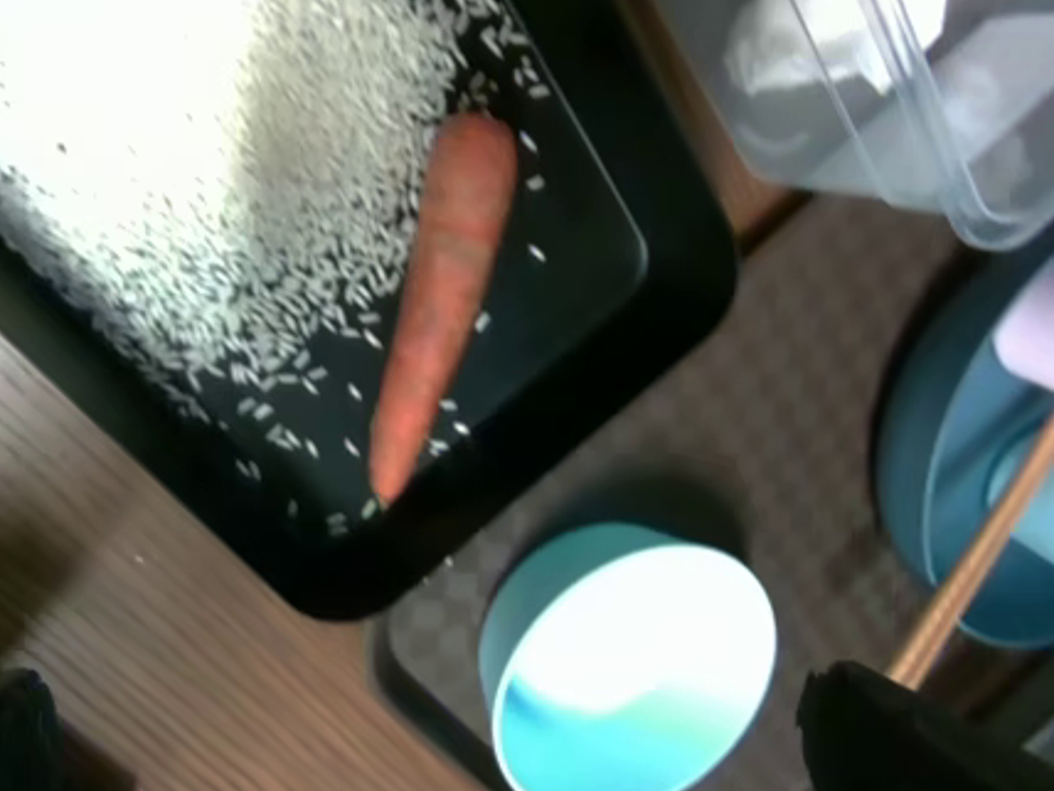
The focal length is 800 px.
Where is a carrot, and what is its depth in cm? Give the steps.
Pixel: (471, 181)
Opposite edges: (405, 486), (484, 117)
Size in the image = √((484 - 405)² + (486 - 117)²) = 377 px
Physical size ≈ 12.2 cm
Distance from the camera = focal length × physical size / size in the image = 800 × 12.2 / 377 = 25.9 cm
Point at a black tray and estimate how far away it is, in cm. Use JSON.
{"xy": [602, 311], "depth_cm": 29.8}
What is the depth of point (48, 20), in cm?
21.5
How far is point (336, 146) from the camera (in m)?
0.249
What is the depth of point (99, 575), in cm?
27.3
